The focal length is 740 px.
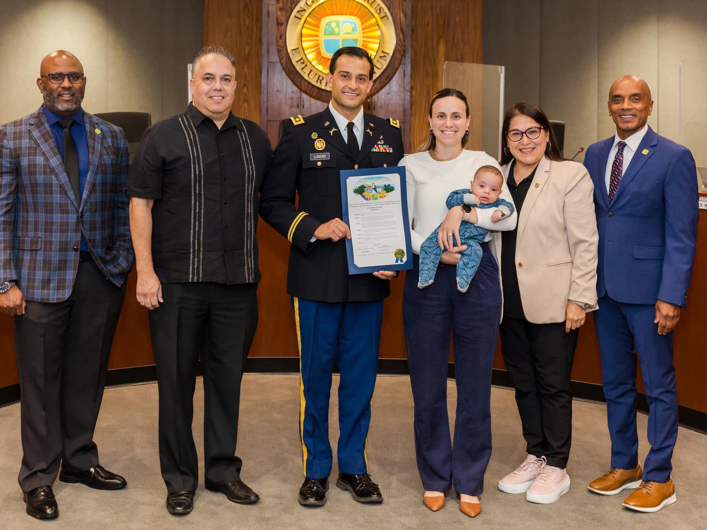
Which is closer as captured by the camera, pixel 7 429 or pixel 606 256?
pixel 606 256

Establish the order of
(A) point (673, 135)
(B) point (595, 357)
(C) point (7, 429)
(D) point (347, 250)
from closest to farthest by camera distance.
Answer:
1. (D) point (347, 250)
2. (C) point (7, 429)
3. (B) point (595, 357)
4. (A) point (673, 135)

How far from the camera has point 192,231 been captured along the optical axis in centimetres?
286

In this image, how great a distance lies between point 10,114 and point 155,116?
151 centimetres

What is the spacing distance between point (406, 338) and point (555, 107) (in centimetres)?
603

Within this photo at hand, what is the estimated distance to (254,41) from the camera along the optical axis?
23.1 ft

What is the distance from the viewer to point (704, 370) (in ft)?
13.4

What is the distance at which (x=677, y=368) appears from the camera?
4.22 m

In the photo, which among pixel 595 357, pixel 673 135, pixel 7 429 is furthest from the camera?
pixel 673 135

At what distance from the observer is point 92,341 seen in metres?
3.11

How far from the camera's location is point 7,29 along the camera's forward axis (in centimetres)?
727

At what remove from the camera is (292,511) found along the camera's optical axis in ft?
9.72

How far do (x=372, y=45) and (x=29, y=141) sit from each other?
462 centimetres

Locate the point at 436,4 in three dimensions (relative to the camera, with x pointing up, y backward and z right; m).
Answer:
(2.52, -7.10, 0.80)

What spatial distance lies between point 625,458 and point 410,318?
117 cm

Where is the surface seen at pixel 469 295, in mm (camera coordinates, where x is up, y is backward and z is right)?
(-119, -2887, 453)

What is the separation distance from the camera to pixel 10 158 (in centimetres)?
287

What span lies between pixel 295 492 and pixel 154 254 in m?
1.18

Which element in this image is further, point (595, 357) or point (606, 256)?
point (595, 357)

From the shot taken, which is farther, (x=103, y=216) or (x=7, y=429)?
(x=7, y=429)

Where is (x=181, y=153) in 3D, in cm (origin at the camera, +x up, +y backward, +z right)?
(43, -281, -66)

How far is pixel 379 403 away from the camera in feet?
14.5

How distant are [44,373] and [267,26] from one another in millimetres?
4911
